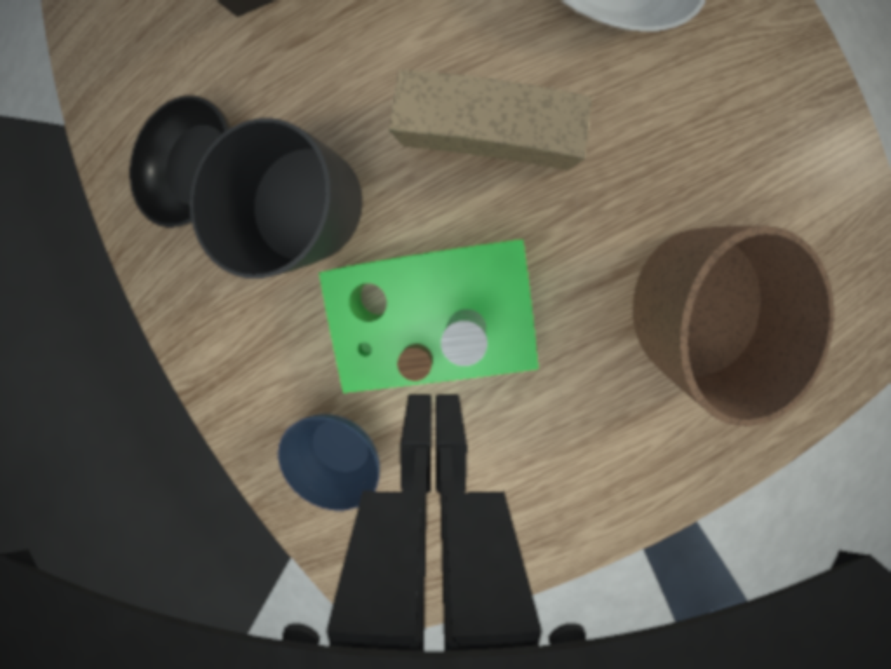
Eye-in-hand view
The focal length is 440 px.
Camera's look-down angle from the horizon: 76 degrees
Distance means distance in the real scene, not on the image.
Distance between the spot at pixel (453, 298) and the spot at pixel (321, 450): 17 cm
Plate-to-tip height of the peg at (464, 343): 4 cm
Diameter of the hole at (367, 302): 3 cm
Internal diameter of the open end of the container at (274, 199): 9 cm
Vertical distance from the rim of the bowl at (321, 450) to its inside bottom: 3 cm
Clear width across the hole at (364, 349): 1 cm
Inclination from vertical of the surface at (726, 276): 90 degrees
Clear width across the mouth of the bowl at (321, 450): 8 cm
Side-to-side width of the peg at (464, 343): 3 cm
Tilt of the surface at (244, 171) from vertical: 3 degrees
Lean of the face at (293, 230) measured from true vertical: 90 degrees
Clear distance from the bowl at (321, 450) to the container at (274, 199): 11 cm
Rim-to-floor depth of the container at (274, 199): 8 cm
